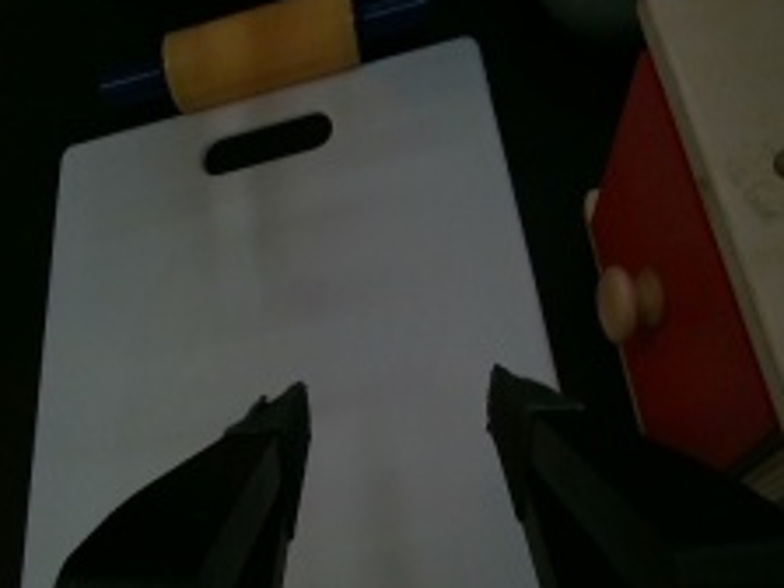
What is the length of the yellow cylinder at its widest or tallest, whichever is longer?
0.107 m
